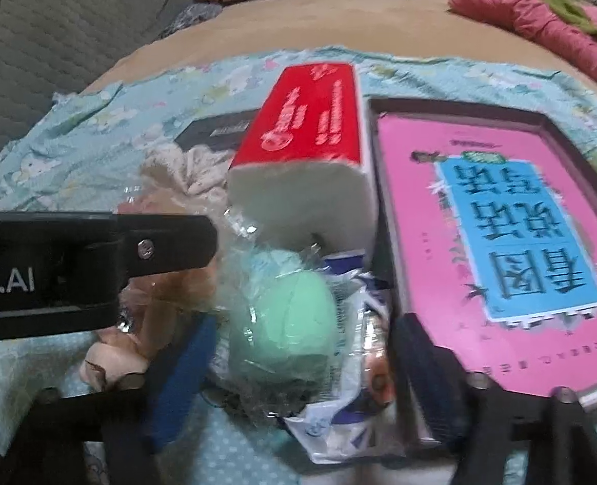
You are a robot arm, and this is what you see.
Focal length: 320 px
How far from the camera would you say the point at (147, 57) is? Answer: 0.730 meters
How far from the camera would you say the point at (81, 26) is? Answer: 0.649 meters
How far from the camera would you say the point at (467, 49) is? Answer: 0.516 meters
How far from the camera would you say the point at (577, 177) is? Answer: 0.224 meters
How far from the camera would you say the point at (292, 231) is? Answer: 0.178 meters
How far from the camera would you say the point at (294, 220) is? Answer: 0.173 meters
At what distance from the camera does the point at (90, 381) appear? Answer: 0.142 meters
